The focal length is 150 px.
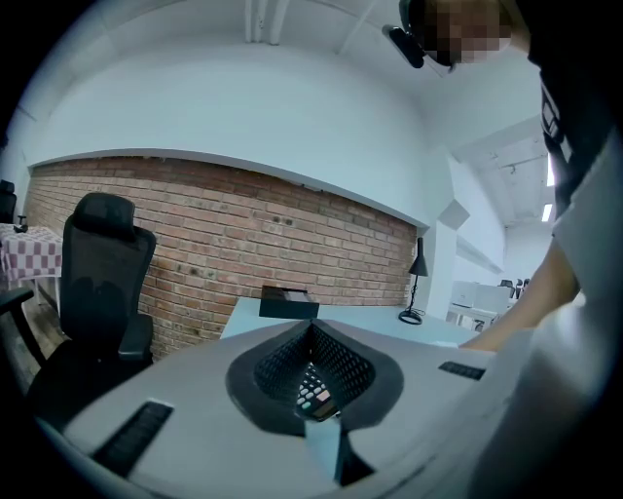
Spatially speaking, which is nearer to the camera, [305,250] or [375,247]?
[305,250]

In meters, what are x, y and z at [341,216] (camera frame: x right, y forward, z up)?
(0.177, 0.870, 0.186)

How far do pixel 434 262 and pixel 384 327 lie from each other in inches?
26.30

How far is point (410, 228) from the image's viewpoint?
106.3cm

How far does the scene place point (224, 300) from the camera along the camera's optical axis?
2.185ft

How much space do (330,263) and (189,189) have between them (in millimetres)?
888

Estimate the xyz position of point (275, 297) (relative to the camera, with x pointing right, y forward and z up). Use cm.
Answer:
(-14.6, 56.7, -20.4)

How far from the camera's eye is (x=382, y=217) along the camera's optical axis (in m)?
0.97

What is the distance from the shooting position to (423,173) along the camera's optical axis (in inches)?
38.36

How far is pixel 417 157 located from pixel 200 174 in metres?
1.56

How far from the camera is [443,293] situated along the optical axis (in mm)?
931

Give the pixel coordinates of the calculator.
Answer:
(313, 395)

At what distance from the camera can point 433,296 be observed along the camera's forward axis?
88.4 cm

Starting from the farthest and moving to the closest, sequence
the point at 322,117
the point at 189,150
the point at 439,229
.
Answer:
the point at 439,229, the point at 322,117, the point at 189,150

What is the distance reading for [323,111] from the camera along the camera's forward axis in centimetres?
70.4

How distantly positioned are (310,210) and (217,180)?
20.93 inches

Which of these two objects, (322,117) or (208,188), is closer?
(208,188)

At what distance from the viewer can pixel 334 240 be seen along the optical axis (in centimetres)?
85.4
